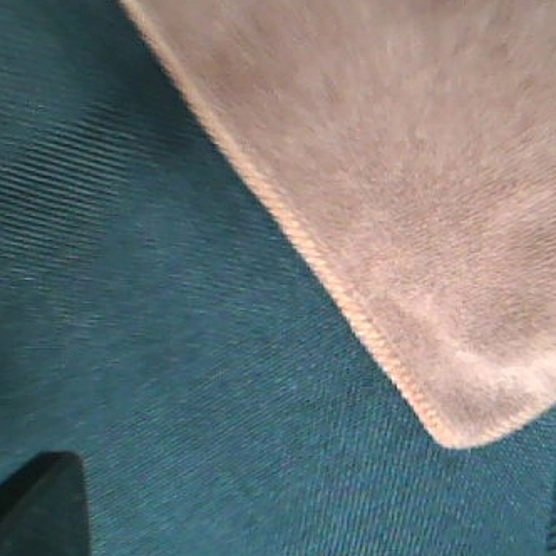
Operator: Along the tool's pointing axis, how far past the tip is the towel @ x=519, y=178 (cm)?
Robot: about 10.0 cm
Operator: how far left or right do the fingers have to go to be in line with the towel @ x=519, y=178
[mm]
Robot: 52 mm right
